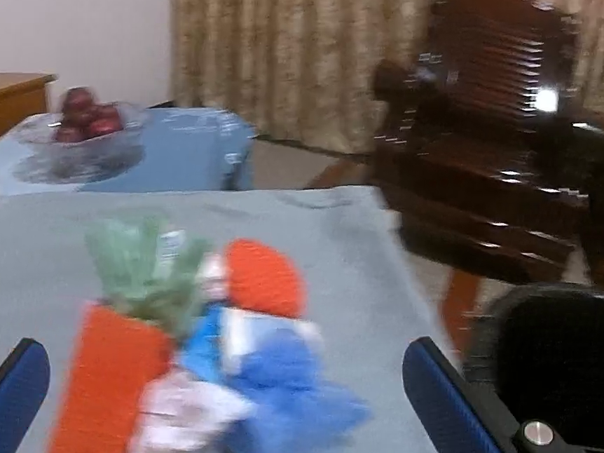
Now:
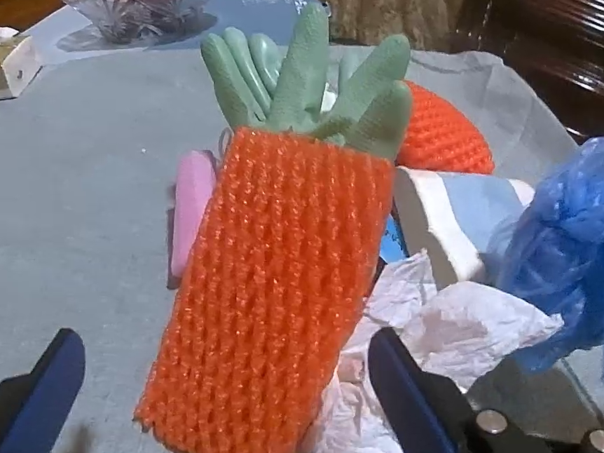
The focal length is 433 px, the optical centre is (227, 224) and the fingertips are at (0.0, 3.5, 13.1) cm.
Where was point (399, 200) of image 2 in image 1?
[217, 332]
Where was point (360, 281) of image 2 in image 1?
[148, 386]
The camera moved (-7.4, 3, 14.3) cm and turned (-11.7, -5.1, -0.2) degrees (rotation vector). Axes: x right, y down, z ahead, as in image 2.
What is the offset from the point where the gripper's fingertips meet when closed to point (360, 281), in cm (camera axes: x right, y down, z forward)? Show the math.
Same point in image 1: (148, 386)
Lens distortion: too large to triangulate
Estimated depth: about 13.7 cm
Right of the camera: about 4.4 cm
Down from the camera: about 1.9 cm
From the fingertips = (right, down, depth) - fingertips = (4.4, 1.9, 13.7) - (0.0, 3.5, 13.1) = (4.4, -1.6, 0.6) cm
If I closed now, would that point be between the fingertips? maybe
